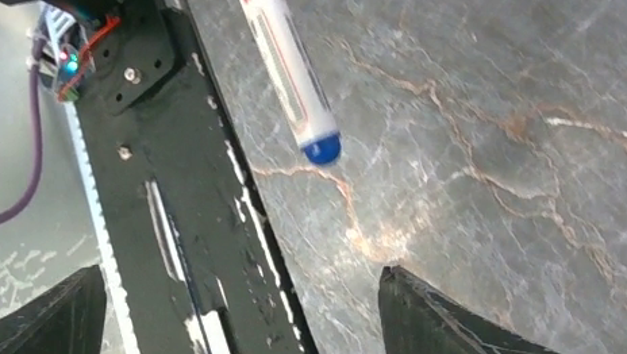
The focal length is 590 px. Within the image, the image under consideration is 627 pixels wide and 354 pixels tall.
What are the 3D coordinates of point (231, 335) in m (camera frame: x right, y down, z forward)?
(-0.048, 0.092, 0.330)

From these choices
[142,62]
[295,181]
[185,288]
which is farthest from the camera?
[142,62]

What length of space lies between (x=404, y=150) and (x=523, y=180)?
58 millimetres

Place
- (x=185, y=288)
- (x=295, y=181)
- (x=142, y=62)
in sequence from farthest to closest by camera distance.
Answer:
(x=142, y=62) > (x=185, y=288) > (x=295, y=181)

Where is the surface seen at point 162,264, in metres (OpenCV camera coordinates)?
(-0.096, 0.056, 0.362)

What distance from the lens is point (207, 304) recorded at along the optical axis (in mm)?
341

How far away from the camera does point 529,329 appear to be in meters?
0.256

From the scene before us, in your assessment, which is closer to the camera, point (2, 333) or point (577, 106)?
point (2, 333)

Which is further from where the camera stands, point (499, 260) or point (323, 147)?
point (499, 260)

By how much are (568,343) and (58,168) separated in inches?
14.17

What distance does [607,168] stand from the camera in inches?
9.97

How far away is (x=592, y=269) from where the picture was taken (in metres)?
0.249

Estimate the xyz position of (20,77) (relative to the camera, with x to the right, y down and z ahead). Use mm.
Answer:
(-251, -85, 480)

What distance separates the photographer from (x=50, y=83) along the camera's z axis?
0.447m

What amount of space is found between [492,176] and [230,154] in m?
0.153

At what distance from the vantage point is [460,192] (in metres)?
0.281

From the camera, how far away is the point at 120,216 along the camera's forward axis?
0.387 metres

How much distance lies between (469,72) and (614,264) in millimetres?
106

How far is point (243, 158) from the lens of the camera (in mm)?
352

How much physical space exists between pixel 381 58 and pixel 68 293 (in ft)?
0.768

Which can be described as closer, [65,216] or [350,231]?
[350,231]

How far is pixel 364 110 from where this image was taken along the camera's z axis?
1.029 feet

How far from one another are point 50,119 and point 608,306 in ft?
1.302
